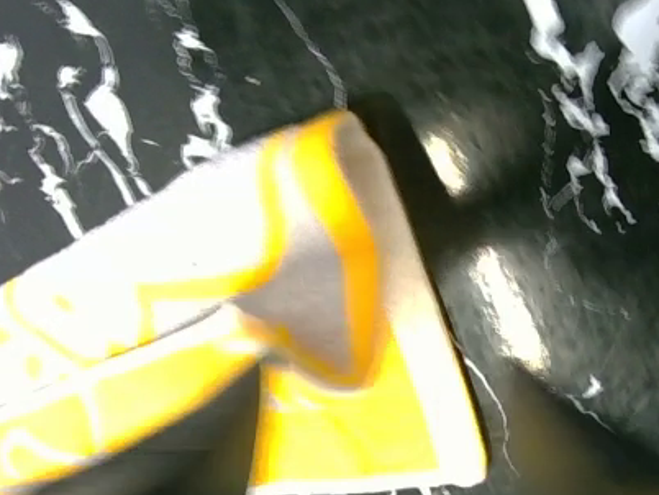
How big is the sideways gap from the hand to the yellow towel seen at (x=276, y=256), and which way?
left 1.3 in
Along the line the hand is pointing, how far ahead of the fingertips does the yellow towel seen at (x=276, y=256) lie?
around 1.8 in
